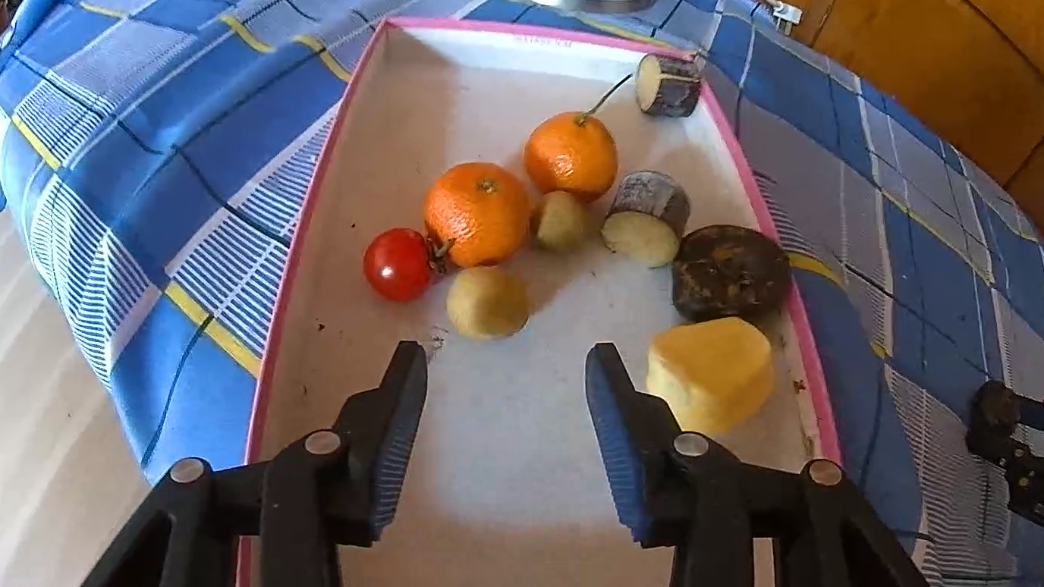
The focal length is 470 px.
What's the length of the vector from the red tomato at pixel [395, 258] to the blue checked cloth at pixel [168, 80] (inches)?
Straight line: 8.4 inches.
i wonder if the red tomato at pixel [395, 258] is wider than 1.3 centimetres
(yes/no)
yes
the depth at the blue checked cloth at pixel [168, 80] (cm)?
Depth: 22.4 centimetres.
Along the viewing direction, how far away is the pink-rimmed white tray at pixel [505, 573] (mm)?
About 115 millimetres.
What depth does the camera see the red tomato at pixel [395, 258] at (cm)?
It's about 15.5 centimetres away.
